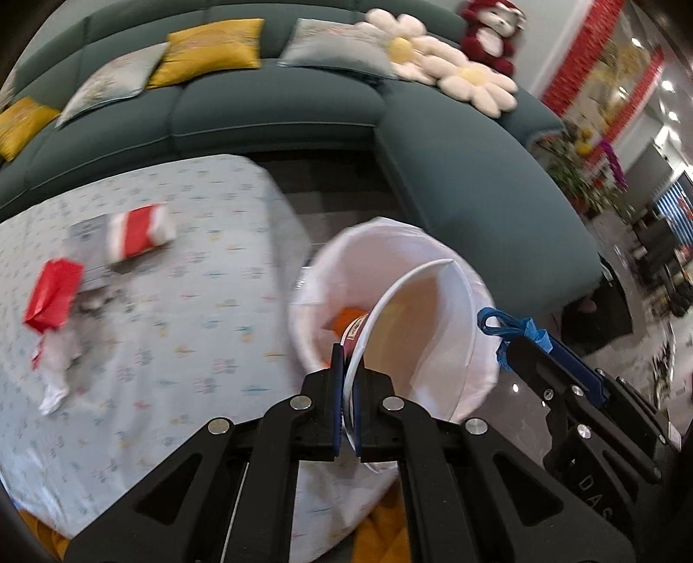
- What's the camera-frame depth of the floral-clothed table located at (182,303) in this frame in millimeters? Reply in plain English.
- The floral-clothed table located at (182,303) sits about 252 mm away.
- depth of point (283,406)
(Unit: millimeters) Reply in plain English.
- 76 mm from the camera.
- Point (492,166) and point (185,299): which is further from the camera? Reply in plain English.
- That would be point (492,166).
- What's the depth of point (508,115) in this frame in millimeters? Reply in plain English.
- Roughly 948 mm from the viewpoint.
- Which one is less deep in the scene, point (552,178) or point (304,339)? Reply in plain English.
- I'd say point (304,339).
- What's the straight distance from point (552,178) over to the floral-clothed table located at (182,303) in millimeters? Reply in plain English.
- ~1922 mm
